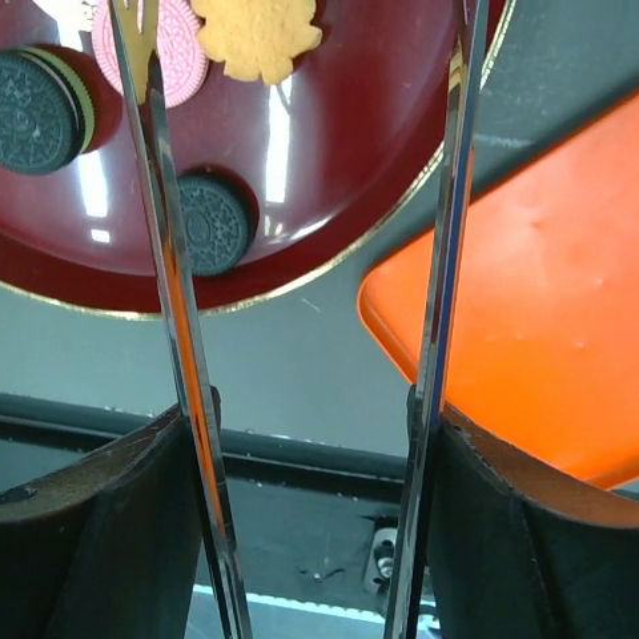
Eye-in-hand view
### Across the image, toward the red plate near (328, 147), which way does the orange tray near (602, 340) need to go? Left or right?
Left

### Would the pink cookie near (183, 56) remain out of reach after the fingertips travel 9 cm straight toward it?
Yes

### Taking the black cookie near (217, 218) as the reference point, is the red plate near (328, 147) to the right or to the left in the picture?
Right

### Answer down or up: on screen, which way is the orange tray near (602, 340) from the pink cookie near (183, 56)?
Down

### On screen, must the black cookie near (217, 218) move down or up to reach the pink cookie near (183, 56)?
Up

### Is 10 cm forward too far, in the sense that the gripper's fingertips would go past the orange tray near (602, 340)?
Yes

